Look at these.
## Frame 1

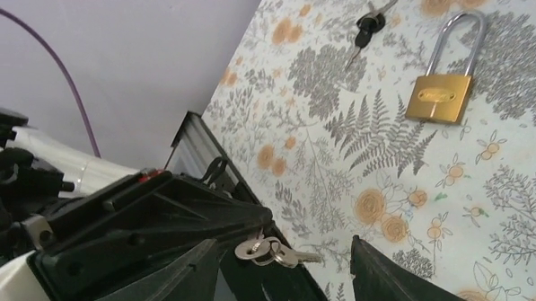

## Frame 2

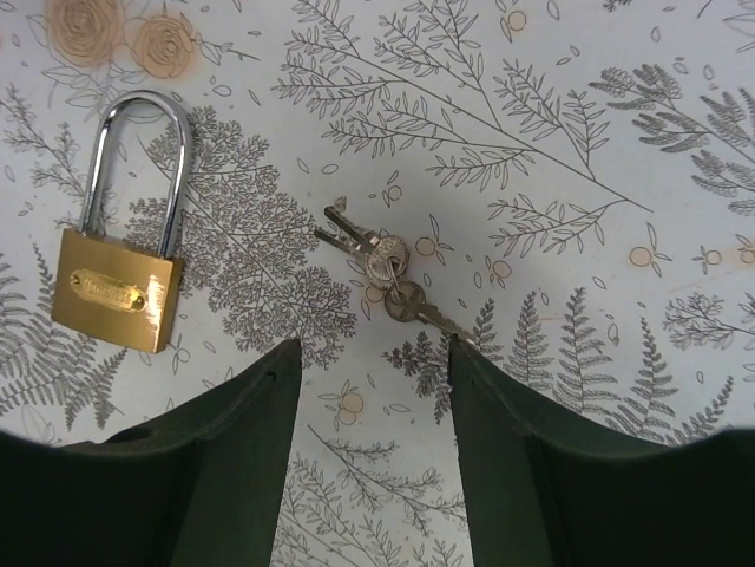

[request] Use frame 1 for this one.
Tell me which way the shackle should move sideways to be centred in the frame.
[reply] left
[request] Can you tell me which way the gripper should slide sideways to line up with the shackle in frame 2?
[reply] left
